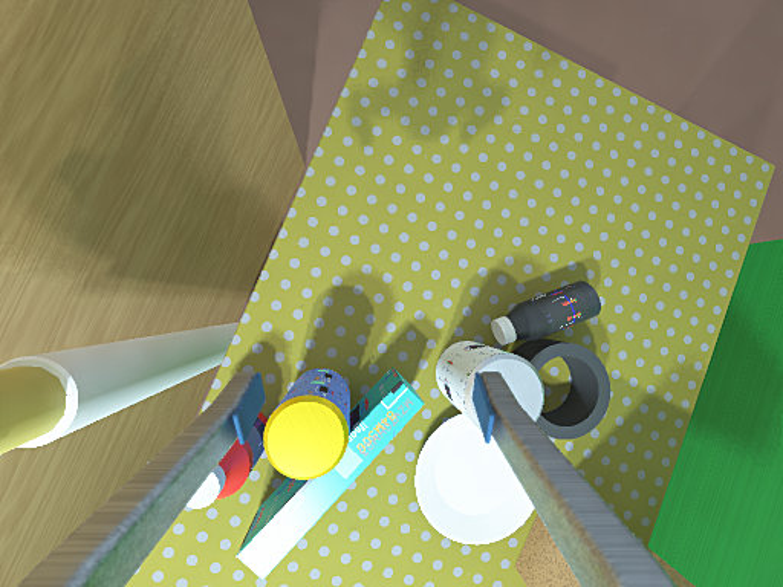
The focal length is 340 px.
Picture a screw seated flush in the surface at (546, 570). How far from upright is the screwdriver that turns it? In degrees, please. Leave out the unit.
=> 90
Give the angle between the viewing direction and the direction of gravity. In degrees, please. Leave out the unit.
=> 7
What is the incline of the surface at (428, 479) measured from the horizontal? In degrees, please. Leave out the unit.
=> 25
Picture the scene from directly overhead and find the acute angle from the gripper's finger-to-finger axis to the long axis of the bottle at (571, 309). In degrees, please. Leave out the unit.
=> 20
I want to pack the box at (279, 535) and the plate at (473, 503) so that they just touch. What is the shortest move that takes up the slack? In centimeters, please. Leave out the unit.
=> 5.0
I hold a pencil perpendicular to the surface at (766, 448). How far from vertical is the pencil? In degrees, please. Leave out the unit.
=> 90
